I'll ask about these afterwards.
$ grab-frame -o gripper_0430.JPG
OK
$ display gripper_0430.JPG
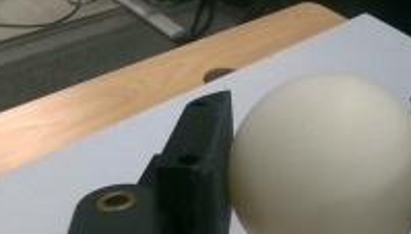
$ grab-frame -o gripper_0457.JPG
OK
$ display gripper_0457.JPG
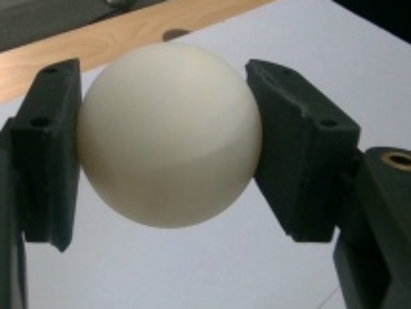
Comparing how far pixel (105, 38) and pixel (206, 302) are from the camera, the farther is pixel (105, 38).
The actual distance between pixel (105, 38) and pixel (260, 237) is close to 12.5 inches.
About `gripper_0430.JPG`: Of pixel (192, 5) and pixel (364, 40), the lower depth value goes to pixel (364, 40).
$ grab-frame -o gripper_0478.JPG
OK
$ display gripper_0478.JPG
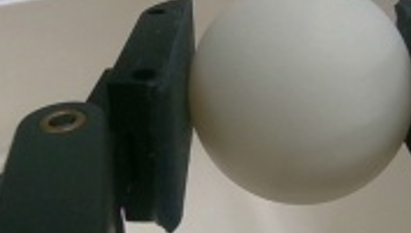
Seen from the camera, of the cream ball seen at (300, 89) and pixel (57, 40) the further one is pixel (57, 40).
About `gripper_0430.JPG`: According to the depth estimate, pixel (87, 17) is 80.0 inches from the camera.
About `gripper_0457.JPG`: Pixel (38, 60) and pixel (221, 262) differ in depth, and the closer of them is pixel (221, 262).
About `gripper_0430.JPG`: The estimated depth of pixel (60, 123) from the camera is 18.5 inches.
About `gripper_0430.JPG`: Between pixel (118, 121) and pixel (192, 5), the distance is 69.5 inches.
